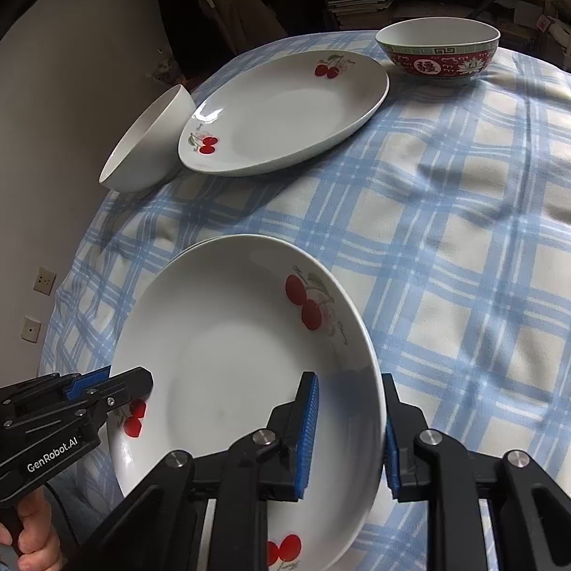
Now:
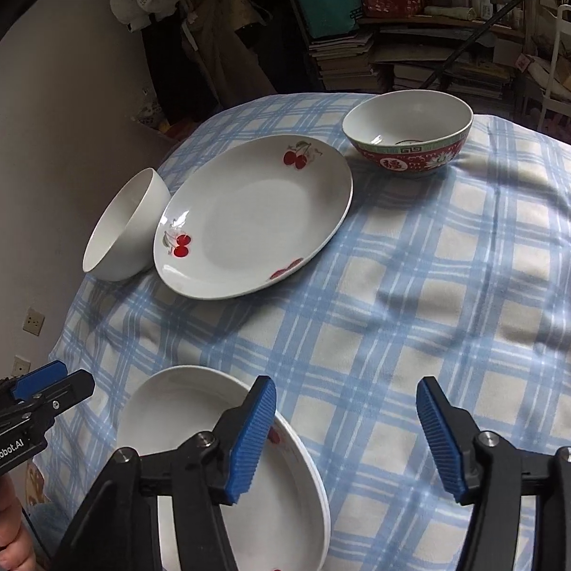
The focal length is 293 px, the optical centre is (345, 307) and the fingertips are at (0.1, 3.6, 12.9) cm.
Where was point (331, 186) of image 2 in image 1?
[365, 87]
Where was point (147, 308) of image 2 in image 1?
[165, 207]
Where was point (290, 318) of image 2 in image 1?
[325, 186]
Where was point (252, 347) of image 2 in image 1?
[282, 218]
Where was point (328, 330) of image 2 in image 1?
[368, 196]
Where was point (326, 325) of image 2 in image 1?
[366, 190]
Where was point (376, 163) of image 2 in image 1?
[410, 67]
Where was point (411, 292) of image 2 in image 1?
[454, 166]
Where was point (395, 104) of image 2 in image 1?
[425, 25]
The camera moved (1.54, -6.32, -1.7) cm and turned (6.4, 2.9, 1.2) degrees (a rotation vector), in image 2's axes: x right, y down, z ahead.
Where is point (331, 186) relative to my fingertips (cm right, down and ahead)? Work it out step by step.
Match in image 1: (365, 87)
Lens distortion: too large to triangulate
Depth ~ 23.8 cm
Right of the camera ~ -1.2 cm
Down from the camera ~ -10.4 cm
Offset = (right, down, depth) - fingertips = (-1.2, -10.4, 23.8) - (0.1, 3.6, 12.9) = (-1.3, -14.0, 10.9) cm
Between the fingers? no
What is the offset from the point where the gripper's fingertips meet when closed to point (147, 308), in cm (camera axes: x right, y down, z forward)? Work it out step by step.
Match in image 1: (165, 207)
Lens distortion: too large to triangulate
Depth ~ 23.0 cm
Right of the camera ~ -18.8 cm
Down from the camera ~ 0.1 cm
Offset = (right, down, depth) - fingertips = (-18.8, 0.1, 23.0) - (0.1, 3.6, 12.9) = (-18.9, -3.5, 10.1) cm
Between the fingers? no
